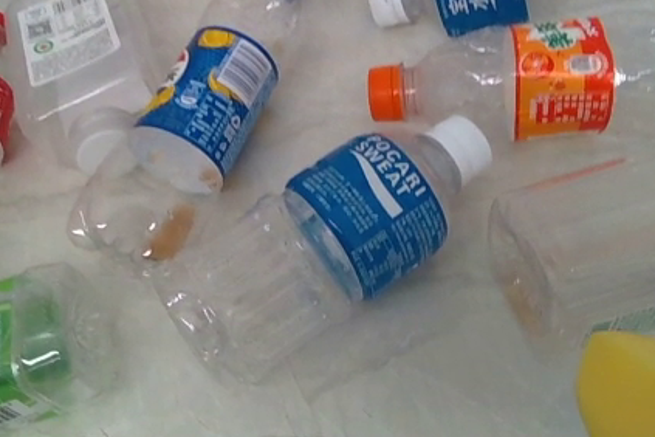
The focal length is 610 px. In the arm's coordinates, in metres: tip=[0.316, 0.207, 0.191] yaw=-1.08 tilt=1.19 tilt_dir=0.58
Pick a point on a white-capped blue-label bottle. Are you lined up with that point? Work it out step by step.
White-capped blue-label bottle: at (370, 231)
Spot straight below the gripper: below the image
Error right in the image ≈ 0.014 m
Error up in the image ≈ 0.099 m
Image right, in the arm's axes = (cos(yaw), sin(yaw)) = (cos(-1.08), sin(-1.08)) = (0.471, -0.882)
Image up, in the arm's axes = (-sin(yaw), cos(yaw)) = (0.882, 0.471)
Move = error right × image right + error up × image up = 0.014 × (0.471, -0.882) + 0.099 × (0.882, 0.471) = (0.094, 0.034) m
Goal = tip + move = (0.316, 0.207) + (0.094, 0.034) = (0.410, 0.241) m
Length of the move = √(0.094² + 0.034²) = 0.100 m
Lined up (within 0.02 m)? 0.100 ≥ 0.02, so no
